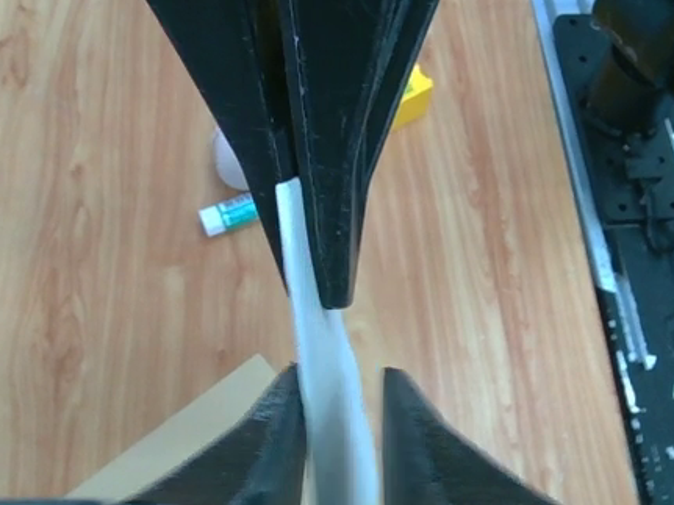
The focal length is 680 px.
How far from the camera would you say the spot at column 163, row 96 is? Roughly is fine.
21 in
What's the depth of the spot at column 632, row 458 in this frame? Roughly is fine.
17 in
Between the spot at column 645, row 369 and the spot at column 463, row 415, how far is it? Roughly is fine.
5 in
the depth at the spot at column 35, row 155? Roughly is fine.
20 in
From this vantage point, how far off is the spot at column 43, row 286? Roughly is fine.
18 in
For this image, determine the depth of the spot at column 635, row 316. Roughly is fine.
18 in
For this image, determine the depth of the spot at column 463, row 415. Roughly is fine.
17 in
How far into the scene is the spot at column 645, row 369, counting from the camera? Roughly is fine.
18 in
